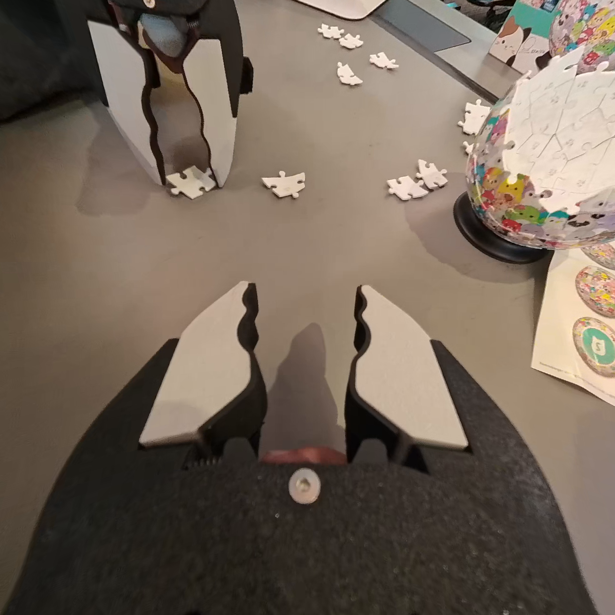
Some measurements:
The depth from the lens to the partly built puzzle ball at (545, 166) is 9.2 inches.
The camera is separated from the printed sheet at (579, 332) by 7.7 inches.
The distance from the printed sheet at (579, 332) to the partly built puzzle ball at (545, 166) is 5.9 inches.
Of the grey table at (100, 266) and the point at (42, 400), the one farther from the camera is the grey table at (100, 266).
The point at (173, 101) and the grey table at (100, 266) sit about 8.3 inches from each other.
